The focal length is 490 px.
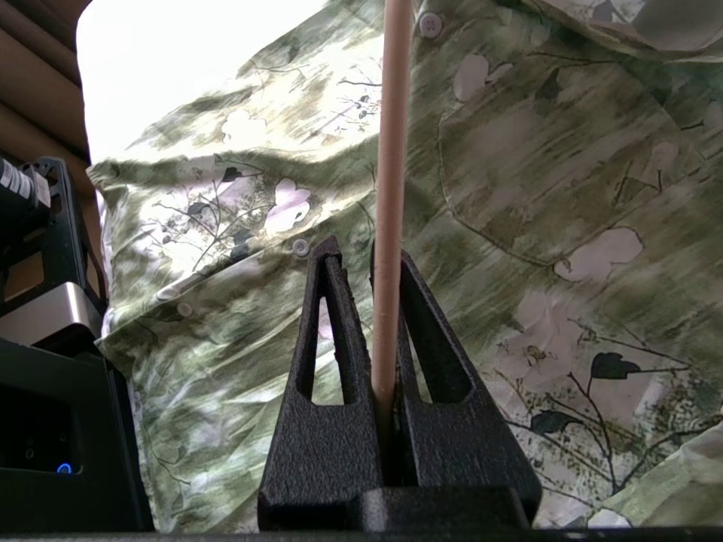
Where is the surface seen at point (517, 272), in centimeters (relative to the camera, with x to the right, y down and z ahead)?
(9.1, 0.1, 29.3)

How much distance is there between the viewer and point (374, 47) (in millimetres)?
412

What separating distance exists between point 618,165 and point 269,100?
29.6cm

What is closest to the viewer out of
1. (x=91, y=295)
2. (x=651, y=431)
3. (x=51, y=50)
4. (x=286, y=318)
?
(x=651, y=431)

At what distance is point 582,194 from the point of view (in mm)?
289

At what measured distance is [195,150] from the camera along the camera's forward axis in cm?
44.3

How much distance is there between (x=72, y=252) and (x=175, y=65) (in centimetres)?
23.8

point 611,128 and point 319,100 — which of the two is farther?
point 319,100

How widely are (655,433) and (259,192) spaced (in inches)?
12.55

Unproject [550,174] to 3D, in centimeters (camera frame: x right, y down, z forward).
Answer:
(11.0, -5.7, 29.3)

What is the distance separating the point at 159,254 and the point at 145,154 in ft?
0.37

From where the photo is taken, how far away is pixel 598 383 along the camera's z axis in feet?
0.88

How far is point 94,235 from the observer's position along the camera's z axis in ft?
1.90

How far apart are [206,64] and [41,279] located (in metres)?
0.30

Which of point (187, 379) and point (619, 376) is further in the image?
point (187, 379)

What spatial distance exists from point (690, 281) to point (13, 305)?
60.1cm

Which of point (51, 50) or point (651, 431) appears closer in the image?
point (651, 431)

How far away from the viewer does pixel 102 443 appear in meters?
0.40

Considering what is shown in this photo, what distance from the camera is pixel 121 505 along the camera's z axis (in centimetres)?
38.8

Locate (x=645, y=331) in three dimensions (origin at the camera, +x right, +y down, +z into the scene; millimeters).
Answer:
(151, 32, 269)

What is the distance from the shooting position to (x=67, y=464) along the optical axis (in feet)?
1.24

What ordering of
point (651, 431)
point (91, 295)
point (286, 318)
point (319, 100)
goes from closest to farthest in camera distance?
1. point (651, 431)
2. point (286, 318)
3. point (319, 100)
4. point (91, 295)

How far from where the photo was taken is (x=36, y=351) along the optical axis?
1.256 ft
